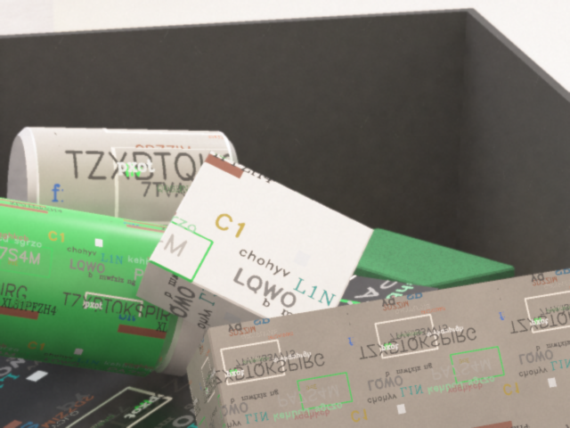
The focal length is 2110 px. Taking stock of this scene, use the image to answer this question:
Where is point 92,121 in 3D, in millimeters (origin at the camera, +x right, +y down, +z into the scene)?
(-112, -54, 1230)

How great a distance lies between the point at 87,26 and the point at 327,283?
294.5 centimetres

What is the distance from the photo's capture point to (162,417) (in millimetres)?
966

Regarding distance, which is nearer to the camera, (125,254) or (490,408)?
(490,408)

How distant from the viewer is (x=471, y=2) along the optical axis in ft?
13.20

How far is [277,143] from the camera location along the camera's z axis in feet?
4.15

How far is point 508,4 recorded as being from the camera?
4011 mm

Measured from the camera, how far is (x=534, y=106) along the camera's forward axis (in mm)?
1161

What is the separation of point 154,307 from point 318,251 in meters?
0.08

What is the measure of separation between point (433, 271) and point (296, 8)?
114.01 inches

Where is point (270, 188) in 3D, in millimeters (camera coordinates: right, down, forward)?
(-7, -12, 969)

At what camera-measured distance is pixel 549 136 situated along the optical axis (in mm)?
1144

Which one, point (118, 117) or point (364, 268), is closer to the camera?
point (364, 268)

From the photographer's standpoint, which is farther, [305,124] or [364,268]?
[305,124]

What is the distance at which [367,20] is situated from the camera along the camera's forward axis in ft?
4.10

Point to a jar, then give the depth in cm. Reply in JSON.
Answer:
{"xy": [85, 293], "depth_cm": 95.1}

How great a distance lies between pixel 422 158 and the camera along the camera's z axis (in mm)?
1291

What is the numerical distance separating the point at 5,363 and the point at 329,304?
0.23m
